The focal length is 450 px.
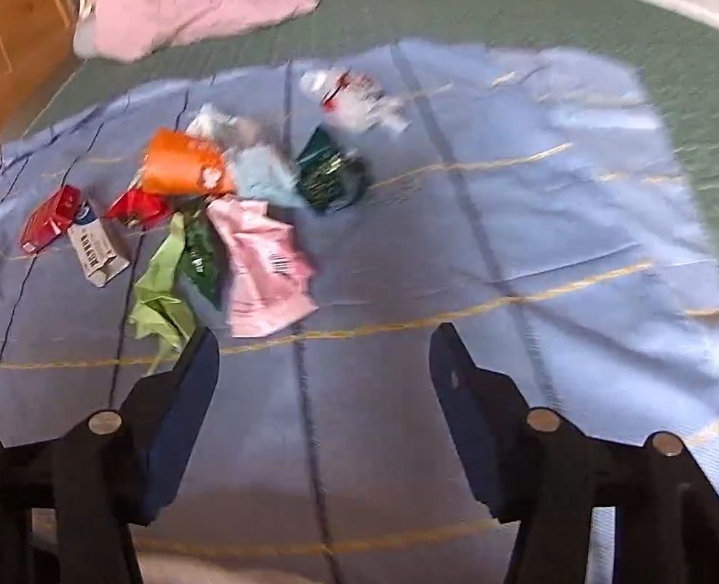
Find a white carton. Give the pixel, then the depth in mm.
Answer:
[98,250], 397 mm

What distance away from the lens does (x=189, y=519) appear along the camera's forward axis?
0.266 meters

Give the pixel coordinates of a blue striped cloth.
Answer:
[477,258]

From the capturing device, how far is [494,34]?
0.592 meters

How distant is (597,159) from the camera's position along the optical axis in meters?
0.397

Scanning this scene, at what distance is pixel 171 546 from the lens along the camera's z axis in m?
0.255

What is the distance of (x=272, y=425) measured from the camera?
11.85 inches

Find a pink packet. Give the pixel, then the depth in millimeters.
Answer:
[262,273], 341 millimeters

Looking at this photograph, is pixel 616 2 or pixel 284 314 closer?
pixel 284 314

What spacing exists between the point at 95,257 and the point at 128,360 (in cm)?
12.3

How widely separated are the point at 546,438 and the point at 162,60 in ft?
2.992

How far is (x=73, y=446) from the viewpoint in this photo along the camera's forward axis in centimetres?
6.6

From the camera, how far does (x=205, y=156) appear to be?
398 mm

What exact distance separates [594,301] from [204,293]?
0.309 meters

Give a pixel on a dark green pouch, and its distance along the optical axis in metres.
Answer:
(331, 175), 0.381 metres

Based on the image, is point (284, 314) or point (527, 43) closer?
point (284, 314)

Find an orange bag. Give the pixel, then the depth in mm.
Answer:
(185, 163), 392 mm

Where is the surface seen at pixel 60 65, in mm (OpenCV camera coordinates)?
(-723, -523, 803)

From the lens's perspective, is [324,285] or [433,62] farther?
[433,62]

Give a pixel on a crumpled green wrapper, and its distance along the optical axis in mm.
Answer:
(163, 295), 353 mm

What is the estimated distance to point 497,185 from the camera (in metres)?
0.399

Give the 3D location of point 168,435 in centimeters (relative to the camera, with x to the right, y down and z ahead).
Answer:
(-3.6, 2.9, 7.9)

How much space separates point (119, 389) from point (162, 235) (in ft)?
0.572
